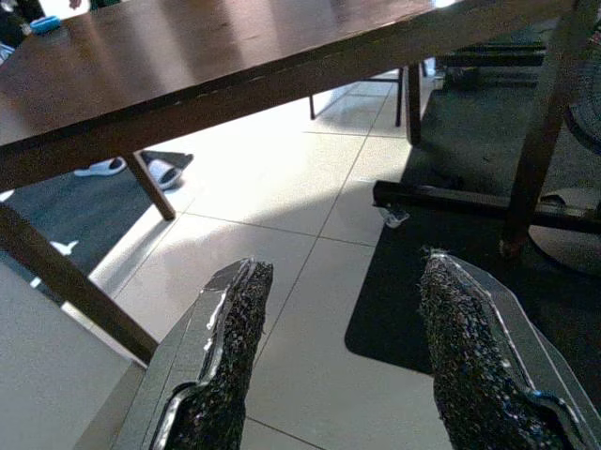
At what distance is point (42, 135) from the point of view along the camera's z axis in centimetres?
49.2

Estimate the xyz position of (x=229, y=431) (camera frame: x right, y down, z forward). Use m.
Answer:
(-0.016, 0.041, 0.076)

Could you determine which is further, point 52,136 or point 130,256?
point 130,256

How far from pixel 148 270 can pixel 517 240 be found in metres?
1.03

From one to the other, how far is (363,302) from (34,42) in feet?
3.30

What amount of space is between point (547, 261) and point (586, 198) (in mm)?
233

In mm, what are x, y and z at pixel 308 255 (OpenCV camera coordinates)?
(2, 84, 1087)

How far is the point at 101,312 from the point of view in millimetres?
753

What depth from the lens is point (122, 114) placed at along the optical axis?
491mm

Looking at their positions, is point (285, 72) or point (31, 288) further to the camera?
point (31, 288)

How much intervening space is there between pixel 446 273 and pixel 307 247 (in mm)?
1013

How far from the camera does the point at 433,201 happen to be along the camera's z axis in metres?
0.98

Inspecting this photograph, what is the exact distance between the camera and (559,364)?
6.4cm

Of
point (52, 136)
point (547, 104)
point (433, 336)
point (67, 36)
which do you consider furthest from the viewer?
point (67, 36)

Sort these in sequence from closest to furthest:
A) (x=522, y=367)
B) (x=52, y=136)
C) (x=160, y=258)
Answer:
(x=522, y=367) < (x=52, y=136) < (x=160, y=258)

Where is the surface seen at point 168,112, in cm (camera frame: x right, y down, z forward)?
(-18.6, -15.2, 50.1)

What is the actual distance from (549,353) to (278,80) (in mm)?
494

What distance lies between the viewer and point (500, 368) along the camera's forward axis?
68mm

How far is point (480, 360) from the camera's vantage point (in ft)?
0.23

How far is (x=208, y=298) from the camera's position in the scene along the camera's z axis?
0.271 ft

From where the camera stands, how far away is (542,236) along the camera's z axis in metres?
0.96

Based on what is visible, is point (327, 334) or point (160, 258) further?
point (160, 258)

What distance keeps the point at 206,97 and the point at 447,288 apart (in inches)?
18.69
